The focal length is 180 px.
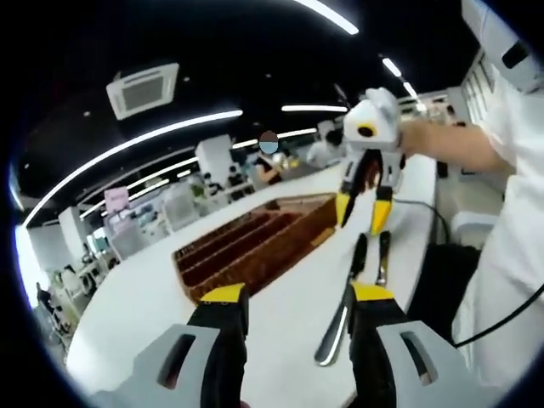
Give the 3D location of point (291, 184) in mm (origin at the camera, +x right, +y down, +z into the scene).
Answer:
(15, -150, 1084)

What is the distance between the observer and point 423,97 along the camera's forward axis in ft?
10.456

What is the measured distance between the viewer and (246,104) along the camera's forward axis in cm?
317.2

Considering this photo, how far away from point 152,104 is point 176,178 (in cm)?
213.6

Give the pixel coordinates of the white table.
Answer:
(136, 314)

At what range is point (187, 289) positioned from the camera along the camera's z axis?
186 mm

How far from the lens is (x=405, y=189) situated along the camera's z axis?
39.4 cm

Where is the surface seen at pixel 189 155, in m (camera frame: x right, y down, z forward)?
(-2.220, -1.197, 3.450)

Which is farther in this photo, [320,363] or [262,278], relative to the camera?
[262,278]

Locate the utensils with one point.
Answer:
(359,253)

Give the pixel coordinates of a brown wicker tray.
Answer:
(255, 246)

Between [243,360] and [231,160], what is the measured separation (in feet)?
12.955

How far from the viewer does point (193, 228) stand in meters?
0.871

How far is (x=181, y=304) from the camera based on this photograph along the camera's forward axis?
0.770 feet

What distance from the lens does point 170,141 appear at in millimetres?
3134

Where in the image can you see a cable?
(436,212)

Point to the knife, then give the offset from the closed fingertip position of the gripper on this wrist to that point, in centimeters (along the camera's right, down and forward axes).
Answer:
(338, 314), offset (5.1, 5.3, 2.7)

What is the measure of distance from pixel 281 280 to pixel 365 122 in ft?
0.791

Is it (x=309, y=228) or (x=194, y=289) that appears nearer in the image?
(x=194, y=289)

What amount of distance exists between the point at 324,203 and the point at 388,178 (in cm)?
14.7

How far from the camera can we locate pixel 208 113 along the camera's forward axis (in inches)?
111.75

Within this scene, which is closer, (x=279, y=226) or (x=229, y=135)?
(x=279, y=226)
